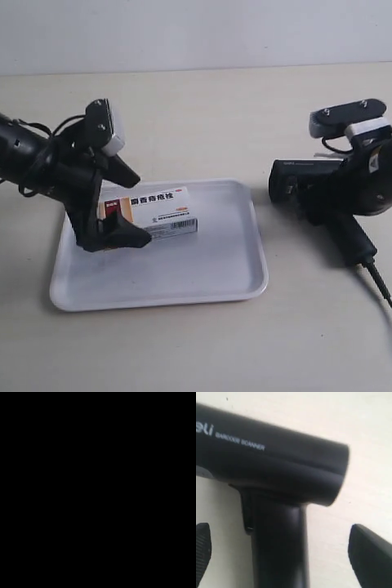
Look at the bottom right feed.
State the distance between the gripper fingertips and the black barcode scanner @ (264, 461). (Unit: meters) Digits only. 0.048
